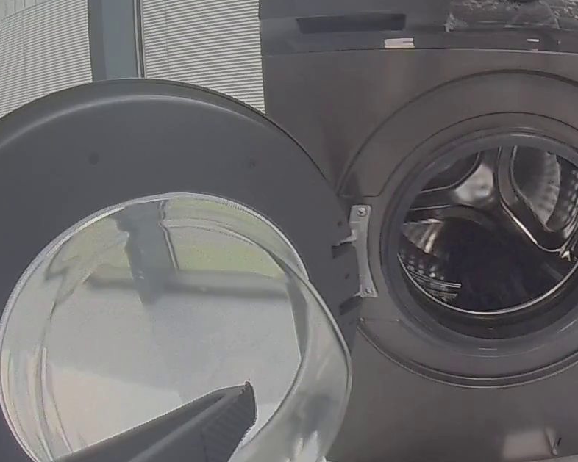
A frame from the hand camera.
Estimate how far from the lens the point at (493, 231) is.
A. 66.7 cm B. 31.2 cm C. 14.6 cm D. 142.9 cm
A

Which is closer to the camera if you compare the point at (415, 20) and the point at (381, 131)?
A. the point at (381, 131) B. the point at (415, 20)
B

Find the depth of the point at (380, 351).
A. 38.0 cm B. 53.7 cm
B

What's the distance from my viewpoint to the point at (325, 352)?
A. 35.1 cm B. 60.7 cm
A

